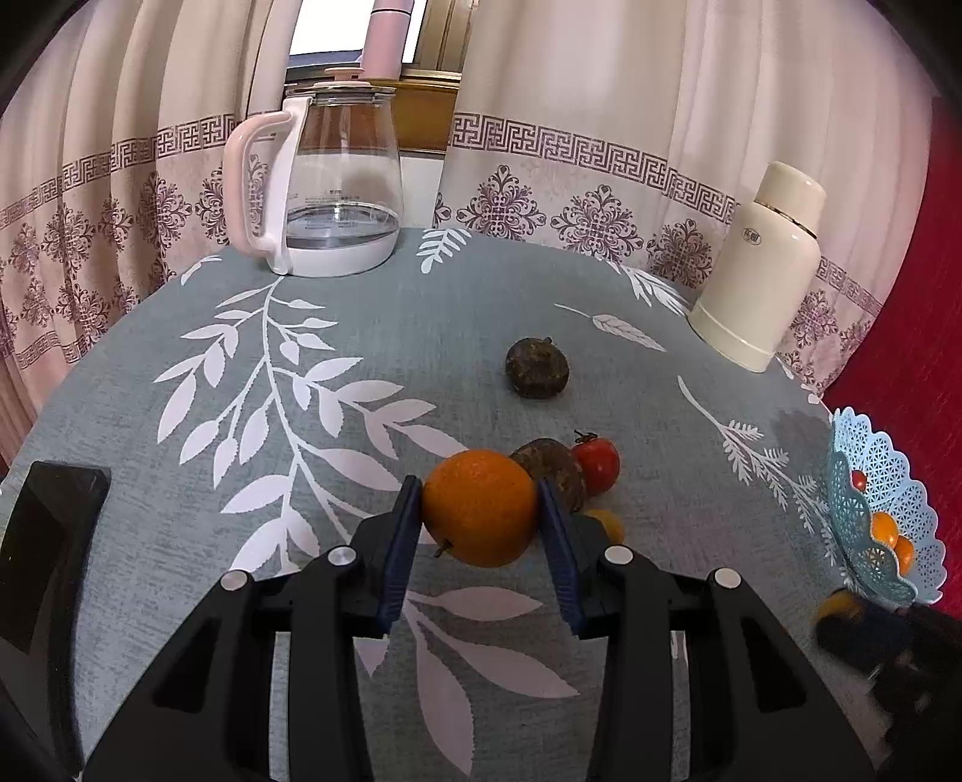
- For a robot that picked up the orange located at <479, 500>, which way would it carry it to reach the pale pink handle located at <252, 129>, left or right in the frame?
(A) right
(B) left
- (B) left
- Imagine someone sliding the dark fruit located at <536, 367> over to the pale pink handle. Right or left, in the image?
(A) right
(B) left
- (B) left
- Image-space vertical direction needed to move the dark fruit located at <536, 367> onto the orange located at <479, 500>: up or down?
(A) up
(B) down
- (B) down
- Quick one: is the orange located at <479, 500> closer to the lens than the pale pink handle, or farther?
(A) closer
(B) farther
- (A) closer
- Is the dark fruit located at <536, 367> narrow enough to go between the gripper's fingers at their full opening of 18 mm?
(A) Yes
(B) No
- (B) No
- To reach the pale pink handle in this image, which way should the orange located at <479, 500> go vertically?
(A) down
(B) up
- (B) up
